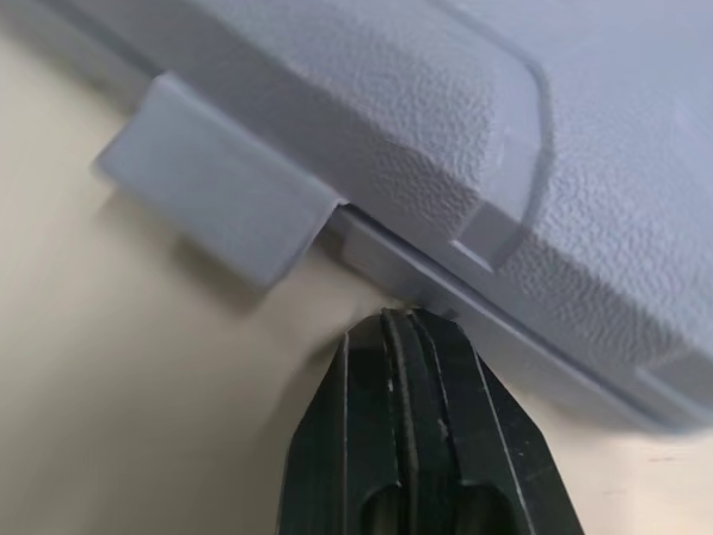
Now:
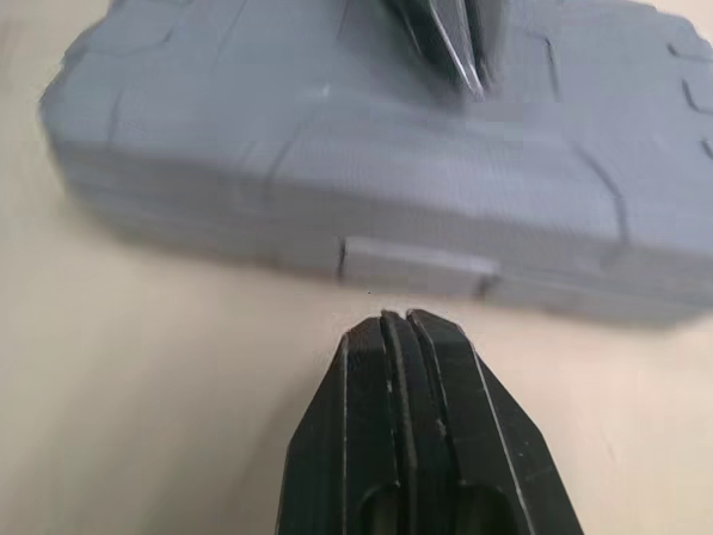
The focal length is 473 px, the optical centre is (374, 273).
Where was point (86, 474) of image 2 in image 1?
out of view
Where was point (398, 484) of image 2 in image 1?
on the gripper
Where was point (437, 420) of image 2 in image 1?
on the gripper
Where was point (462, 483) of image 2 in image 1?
on the gripper
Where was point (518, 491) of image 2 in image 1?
on the gripper
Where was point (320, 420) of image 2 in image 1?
on the gripper
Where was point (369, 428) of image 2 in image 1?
on the gripper
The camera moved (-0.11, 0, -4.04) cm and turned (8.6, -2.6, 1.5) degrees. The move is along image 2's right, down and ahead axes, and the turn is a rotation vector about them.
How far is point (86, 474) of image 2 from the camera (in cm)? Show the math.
Same point in image 1: out of view, so can't triangulate
Estimated depth: about 10.1 cm
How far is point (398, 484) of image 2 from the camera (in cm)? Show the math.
Same point in image 1: it moves with the camera, so can't triangulate
Estimated depth: about 5.6 cm
